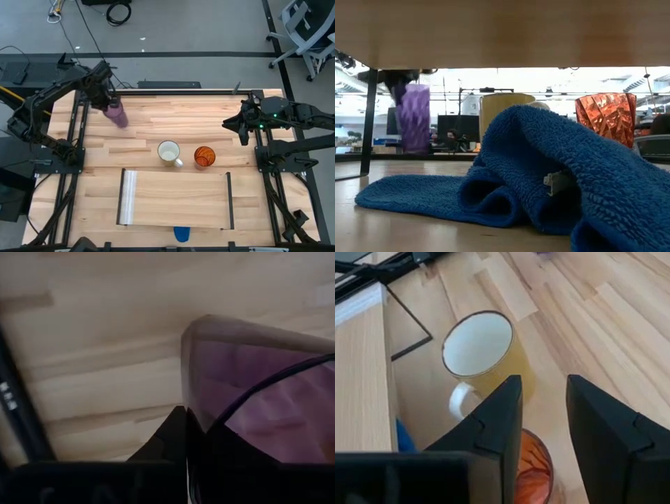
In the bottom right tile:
How far apart sideways are the gripper tips and the mug at (x=479, y=351), and in what direction?
2.4 inches to the left

Along the approach direction, how far must the gripper still advance to reach the mug at (x=479, y=351)?
9.7 inches

